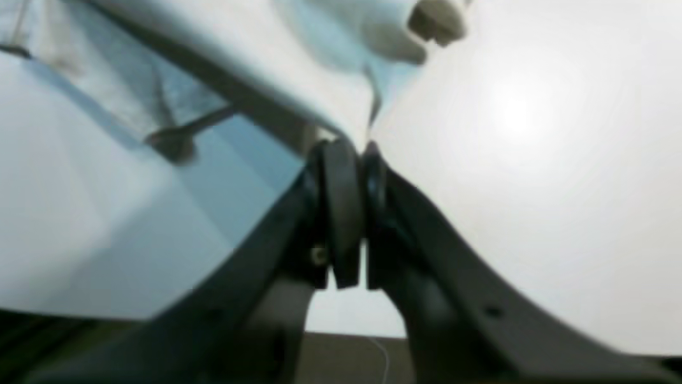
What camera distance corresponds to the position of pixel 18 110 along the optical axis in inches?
5.81

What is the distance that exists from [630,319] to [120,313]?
0.858 ft

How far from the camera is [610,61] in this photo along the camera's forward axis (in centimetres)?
17.8

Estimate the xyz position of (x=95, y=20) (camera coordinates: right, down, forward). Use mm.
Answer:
(-95, -67, 140)

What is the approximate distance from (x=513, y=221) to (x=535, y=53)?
86mm

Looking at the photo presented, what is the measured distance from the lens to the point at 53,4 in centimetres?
13.7

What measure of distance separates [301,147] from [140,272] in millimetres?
89

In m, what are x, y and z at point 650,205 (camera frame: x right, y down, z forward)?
(0.173, 0.008, 0.186)

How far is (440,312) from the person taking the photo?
66 millimetres

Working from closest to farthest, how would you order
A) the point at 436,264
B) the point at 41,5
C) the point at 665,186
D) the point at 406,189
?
the point at 436,264
the point at 406,189
the point at 41,5
the point at 665,186

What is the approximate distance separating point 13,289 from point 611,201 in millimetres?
288

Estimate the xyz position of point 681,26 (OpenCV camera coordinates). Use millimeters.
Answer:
(188, -91, 182)

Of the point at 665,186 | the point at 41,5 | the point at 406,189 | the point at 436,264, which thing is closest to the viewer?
the point at 436,264

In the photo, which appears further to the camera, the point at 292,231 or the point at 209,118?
the point at 209,118

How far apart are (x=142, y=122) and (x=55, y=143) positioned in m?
0.042

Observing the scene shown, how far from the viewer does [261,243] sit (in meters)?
0.078

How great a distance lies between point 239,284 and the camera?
0.216ft

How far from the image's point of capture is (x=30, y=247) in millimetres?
150

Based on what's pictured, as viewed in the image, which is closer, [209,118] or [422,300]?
[422,300]

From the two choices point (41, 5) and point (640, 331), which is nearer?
point (41, 5)

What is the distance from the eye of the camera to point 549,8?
17.2 centimetres

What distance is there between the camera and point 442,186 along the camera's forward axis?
170 mm
